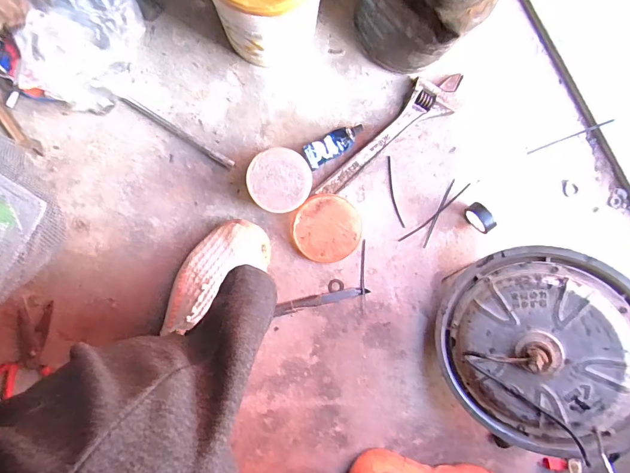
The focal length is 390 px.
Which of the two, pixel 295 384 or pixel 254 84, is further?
pixel 295 384

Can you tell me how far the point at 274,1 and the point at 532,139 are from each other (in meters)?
0.432

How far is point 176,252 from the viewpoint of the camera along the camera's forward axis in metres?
0.566

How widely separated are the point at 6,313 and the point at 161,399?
1.823 ft

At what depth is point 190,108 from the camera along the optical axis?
53.9 cm

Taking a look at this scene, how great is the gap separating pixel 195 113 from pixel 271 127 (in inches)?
4.23

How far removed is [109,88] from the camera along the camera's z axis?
19.54 inches

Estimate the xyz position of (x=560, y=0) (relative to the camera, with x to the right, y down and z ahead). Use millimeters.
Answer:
(895, -859, 1413)

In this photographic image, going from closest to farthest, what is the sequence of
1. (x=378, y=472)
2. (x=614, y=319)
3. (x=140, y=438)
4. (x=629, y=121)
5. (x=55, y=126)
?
(x=140, y=438) < (x=614, y=319) < (x=55, y=126) < (x=378, y=472) < (x=629, y=121)

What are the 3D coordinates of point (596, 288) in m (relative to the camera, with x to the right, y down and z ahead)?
(0.338, 0.062, 0.465)

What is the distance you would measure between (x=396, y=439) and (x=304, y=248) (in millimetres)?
354

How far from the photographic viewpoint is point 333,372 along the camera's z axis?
0.608m

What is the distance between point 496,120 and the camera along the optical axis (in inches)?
22.63

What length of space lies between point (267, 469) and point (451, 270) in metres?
0.429

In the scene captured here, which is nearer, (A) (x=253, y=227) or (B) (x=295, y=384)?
(A) (x=253, y=227)

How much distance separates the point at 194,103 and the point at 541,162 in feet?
1.703

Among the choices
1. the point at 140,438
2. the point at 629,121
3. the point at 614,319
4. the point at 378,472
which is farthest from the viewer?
the point at 629,121

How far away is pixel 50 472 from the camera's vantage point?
117 millimetres

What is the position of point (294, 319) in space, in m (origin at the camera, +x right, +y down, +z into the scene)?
(-0.032, 0.125, 0.588)

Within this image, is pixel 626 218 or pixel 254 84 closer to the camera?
pixel 254 84

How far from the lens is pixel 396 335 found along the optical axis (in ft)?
1.994

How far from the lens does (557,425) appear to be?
47.0 centimetres

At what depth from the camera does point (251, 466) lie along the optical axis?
2.023 feet
